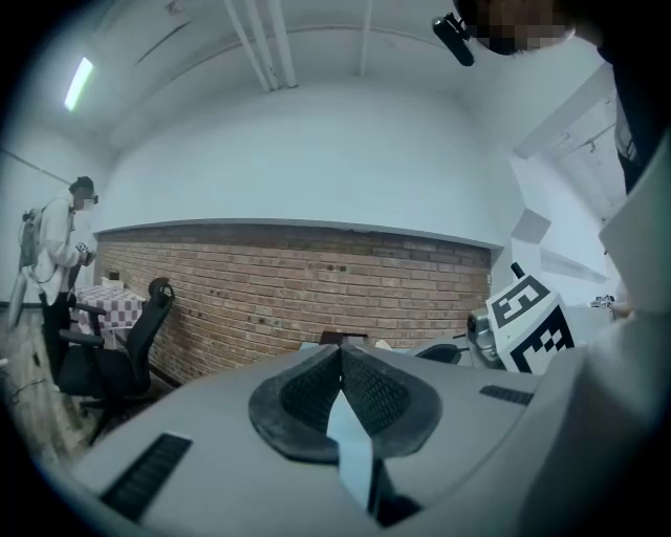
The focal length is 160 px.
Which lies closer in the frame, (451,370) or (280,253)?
(451,370)

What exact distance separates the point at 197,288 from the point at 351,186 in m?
1.232

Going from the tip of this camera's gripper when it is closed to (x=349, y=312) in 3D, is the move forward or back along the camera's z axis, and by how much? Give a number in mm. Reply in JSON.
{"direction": "forward", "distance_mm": 758}

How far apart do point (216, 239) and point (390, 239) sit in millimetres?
1157

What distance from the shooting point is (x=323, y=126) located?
863mm

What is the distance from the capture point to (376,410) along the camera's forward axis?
64mm

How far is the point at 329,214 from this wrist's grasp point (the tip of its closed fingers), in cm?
75.6

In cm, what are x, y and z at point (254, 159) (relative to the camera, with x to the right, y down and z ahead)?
(-54.3, -68.7, 84.8)

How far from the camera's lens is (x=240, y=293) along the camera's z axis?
89.5 cm

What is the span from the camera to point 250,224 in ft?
3.093

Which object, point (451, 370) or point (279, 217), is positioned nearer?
point (451, 370)

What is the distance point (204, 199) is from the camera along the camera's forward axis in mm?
830

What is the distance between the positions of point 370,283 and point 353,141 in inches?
35.06

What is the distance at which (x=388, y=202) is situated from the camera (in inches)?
31.25

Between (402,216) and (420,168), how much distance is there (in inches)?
14.78

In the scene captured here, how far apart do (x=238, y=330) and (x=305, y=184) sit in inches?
38.63

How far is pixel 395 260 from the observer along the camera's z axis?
2.926ft

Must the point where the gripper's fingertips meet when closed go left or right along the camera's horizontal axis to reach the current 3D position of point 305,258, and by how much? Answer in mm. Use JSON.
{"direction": "left", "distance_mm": 195}

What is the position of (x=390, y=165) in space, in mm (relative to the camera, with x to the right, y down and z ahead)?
(310, -592, 818)

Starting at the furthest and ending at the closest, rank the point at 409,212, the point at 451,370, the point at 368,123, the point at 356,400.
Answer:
the point at 368,123 → the point at 409,212 → the point at 356,400 → the point at 451,370

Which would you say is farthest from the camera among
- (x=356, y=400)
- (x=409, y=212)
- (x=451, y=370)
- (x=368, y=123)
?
(x=368, y=123)

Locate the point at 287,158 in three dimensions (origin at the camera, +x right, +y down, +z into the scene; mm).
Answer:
(-306, -653, 840)

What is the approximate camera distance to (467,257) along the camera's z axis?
87.6cm

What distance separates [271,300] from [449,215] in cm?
115.2

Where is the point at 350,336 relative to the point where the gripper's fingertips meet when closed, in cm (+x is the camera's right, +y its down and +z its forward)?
(6.3, 33.6, 71.6)

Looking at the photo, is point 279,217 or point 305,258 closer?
point 279,217

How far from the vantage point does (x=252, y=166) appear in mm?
843
